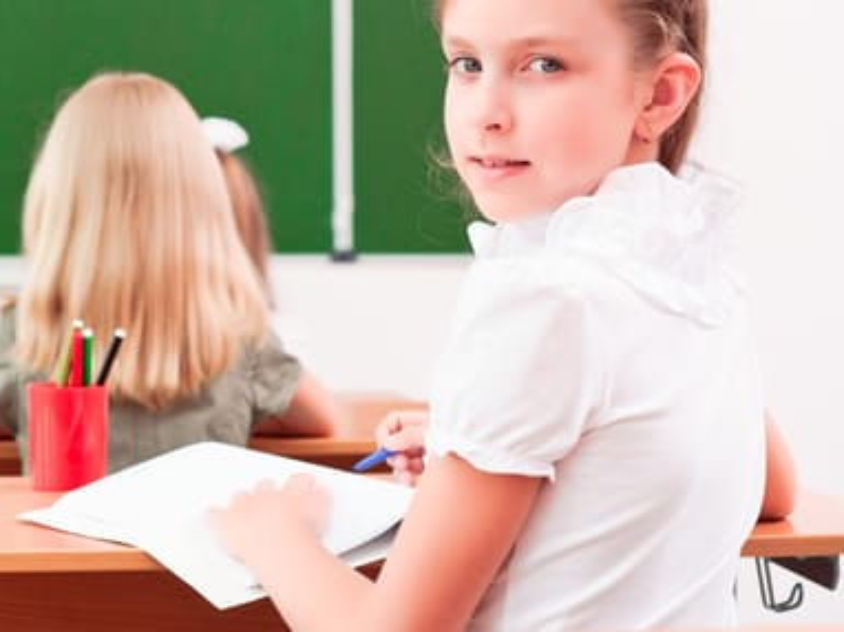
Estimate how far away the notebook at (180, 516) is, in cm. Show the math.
Endpoints: (20, 518), (409, 491)
Physical size ≈ 37.7 cm
Size in pixels = √((409 - 20)² + (518 - 491)²) = 390 px
Focal length ≈ 1600 px
Distance from the camera = focal length × physical size / size in pixels = 1600 × 37.7 / 390 = 154.7 cm
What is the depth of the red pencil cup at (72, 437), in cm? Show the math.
Endpoints: (66, 386), (66, 491)
Physical size ≈ 12.3 cm
Size in pixels = 491 - 386 = 105 px
Distance from the camera = focal length × physical size / size in pixels = 1600 × 12.3 / 105 = 187.4 cm
